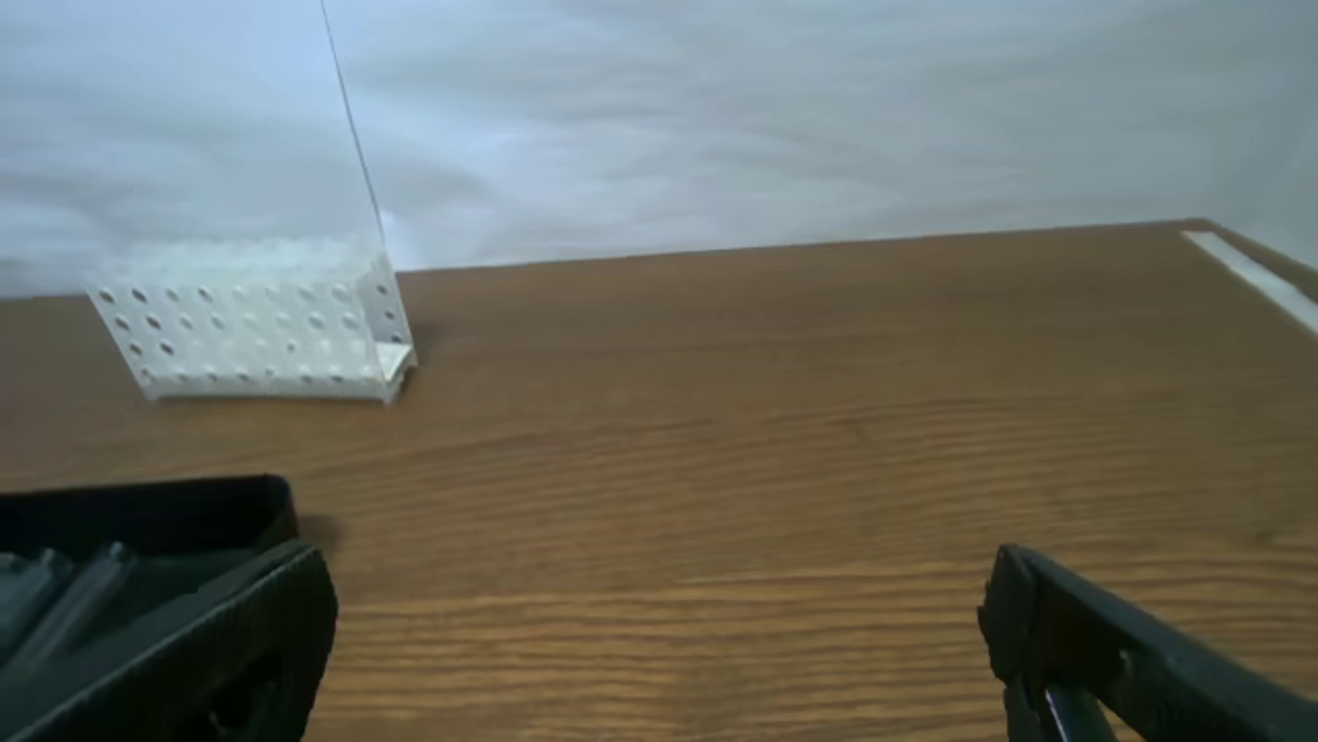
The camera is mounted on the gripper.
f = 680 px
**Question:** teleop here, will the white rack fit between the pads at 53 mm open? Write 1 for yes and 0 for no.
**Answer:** 0

